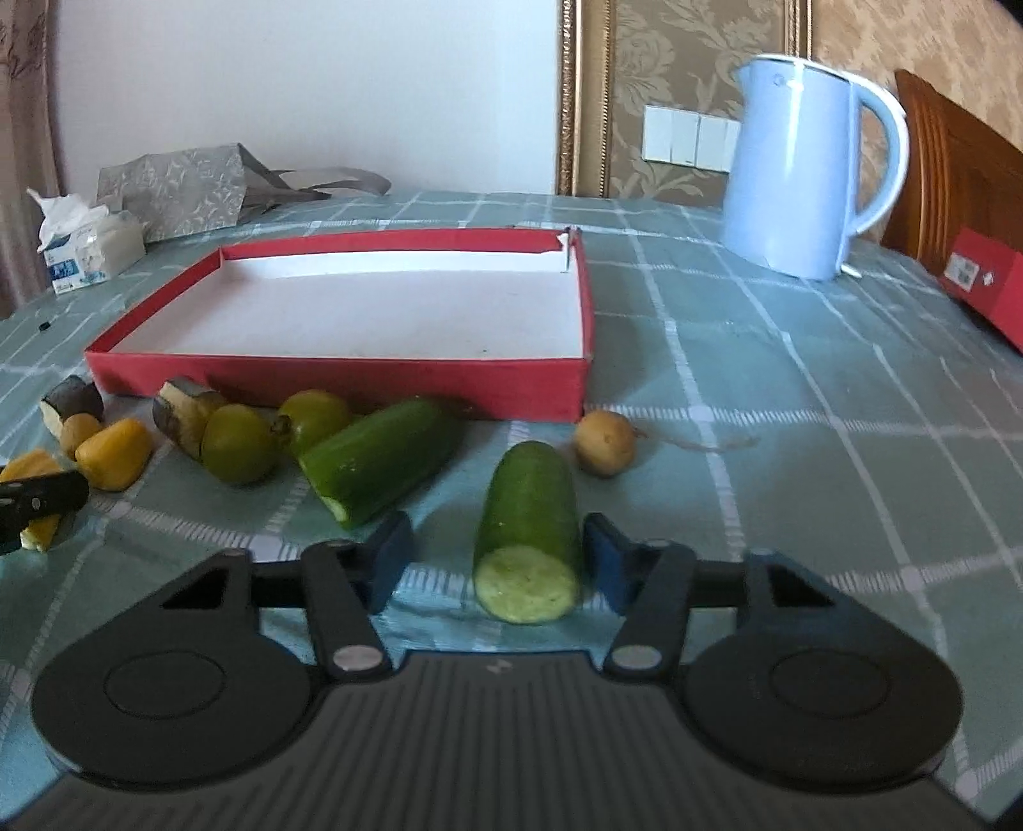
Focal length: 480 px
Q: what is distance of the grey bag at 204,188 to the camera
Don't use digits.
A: Fifty-one centimetres.
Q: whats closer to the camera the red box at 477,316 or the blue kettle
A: The red box.
